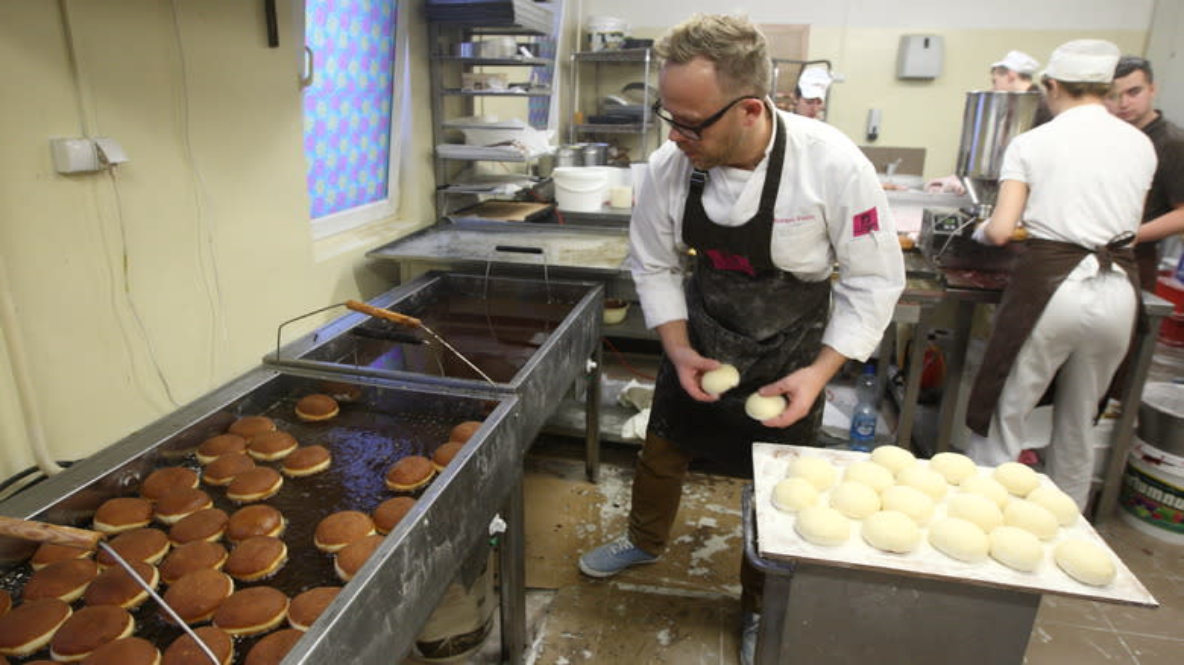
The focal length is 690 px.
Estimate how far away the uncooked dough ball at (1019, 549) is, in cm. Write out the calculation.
Opposite edges: (989, 550), (1044, 550)
Real size ≈ 10.2 cm
Size in pixels = 1044 − 989 = 55 px
Depth = focal length × real size ÷ size in pixels = 690 × 10.2 ÷ 55 = 128.0 cm
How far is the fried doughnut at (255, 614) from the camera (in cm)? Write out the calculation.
Opposite edges: (213, 616), (288, 605)
Real size ≈ 12.8 cm
Size in pixels = √((288 − 213)² + (616 − 605)²) = 76 px
Depth = focal length × real size ÷ size in pixels = 690 × 12.8 ÷ 76 = 116.2 cm
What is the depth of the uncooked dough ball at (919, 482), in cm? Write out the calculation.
Opposite edges: (901, 471), (947, 492)
Real size ≈ 11.5 cm
Size in pixels = √((947 − 901)² + (492 − 471)²) = 51 px
Depth = focal length × real size ÷ size in pixels = 690 × 11.5 ÷ 51 = 155.6 cm
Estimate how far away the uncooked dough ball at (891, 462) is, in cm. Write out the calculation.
Opposite edges: (876, 448), (906, 468)
Real size ≈ 8.7 cm
Size in pixels = √((906 − 876)² + (468 − 448)²) = 36 px
Depth = focal length × real size ÷ size in pixels = 690 × 8.7 ÷ 36 = 166.7 cm
